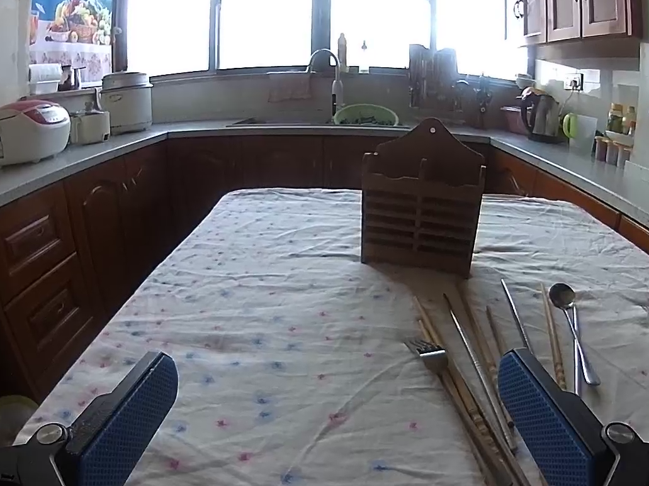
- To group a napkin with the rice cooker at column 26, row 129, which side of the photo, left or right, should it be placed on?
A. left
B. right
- A
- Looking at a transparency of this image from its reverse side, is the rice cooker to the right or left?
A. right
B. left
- A
